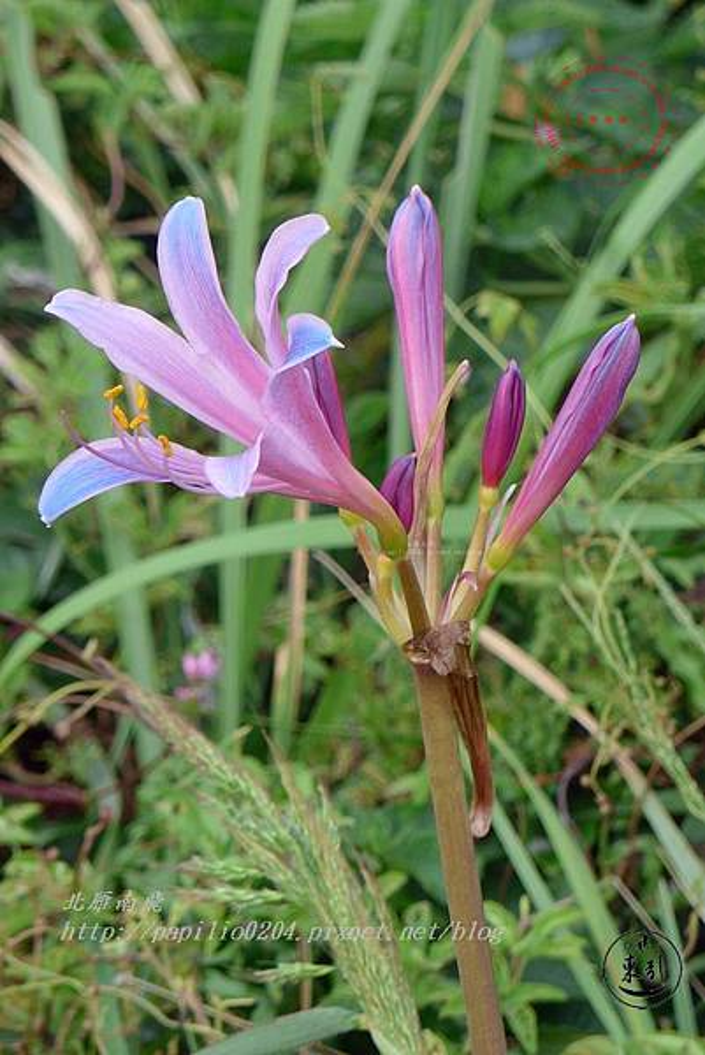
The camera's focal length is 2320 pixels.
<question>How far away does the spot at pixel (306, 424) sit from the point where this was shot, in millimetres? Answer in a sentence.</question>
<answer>Looking through the camera, the spot at pixel (306, 424) is about 475 millimetres away.</answer>
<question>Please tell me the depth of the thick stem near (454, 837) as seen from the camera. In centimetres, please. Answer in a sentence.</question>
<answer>The thick stem near (454, 837) sits 48.7 centimetres from the camera.</answer>
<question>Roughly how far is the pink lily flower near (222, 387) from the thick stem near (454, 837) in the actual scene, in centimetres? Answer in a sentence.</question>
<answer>The straight-line distance between the pink lily flower near (222, 387) and the thick stem near (454, 837) is 10.6 centimetres.</answer>
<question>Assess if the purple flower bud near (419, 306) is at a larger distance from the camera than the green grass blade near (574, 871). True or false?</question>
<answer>False</answer>
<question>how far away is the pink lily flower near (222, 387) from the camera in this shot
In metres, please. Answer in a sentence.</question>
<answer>Seen from the camera, the pink lily flower near (222, 387) lies at a depth of 0.483 metres.</answer>
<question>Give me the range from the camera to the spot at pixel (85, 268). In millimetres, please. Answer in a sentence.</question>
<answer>In camera coordinates, the spot at pixel (85, 268) has a depth of 1010 millimetres.</answer>
